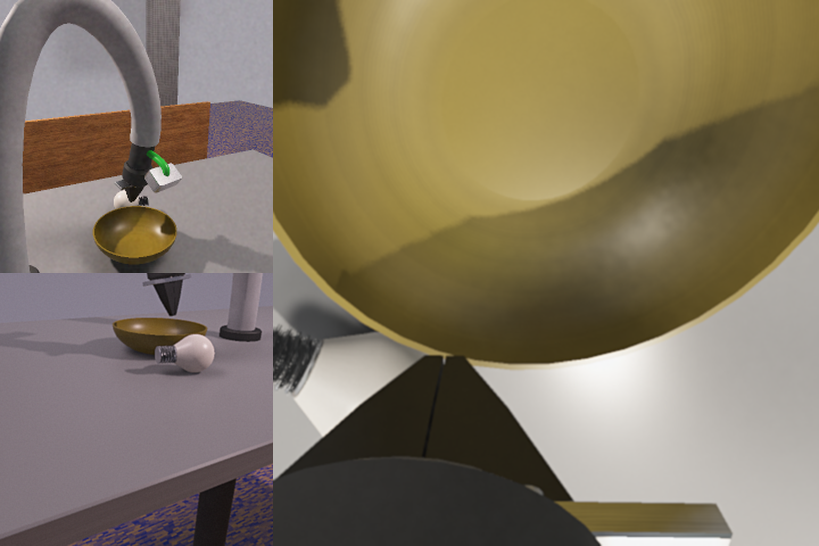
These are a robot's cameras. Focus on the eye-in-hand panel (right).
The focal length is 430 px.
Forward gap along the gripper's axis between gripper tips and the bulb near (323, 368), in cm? 4.0cm.
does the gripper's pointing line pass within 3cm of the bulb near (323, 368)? No.
